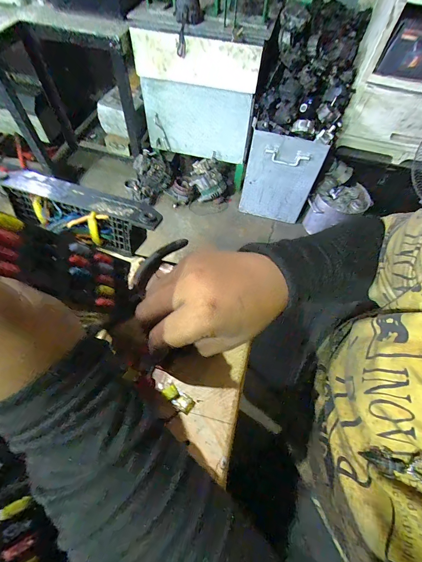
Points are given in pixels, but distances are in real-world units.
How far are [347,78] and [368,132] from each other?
8.71 inches

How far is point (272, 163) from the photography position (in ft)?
3.798

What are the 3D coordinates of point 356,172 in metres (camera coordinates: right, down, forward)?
(0.670, -0.500, 1.230)

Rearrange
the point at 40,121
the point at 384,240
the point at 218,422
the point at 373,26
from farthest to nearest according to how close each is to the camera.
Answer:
1. the point at 40,121
2. the point at 373,26
3. the point at 384,240
4. the point at 218,422

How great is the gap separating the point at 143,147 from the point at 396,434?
151.4cm

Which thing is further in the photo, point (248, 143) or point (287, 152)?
point (248, 143)

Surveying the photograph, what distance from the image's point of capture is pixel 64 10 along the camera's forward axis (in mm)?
1057

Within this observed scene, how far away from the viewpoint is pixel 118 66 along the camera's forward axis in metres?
1.076

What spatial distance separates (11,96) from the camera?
1.079 m

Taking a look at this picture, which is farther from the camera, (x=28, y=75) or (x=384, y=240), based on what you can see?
(x=28, y=75)

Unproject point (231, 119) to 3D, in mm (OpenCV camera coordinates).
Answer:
(92, -726, 1201)

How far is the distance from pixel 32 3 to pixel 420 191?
1667 millimetres

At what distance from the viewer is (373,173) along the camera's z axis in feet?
4.036

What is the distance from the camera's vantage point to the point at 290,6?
0.953m

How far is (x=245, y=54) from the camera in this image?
3.202 feet

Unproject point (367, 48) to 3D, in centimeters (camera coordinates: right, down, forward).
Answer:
(56.0, -83.4, 95.7)

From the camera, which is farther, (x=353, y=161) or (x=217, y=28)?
(x=353, y=161)

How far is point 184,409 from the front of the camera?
0.669 ft

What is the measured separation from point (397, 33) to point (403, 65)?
11.9 centimetres

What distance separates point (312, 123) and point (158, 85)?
2.181 feet

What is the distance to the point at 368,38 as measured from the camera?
3.054ft

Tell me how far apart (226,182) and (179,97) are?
0.449 metres

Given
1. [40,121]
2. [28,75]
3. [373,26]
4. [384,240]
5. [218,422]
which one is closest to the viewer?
[218,422]
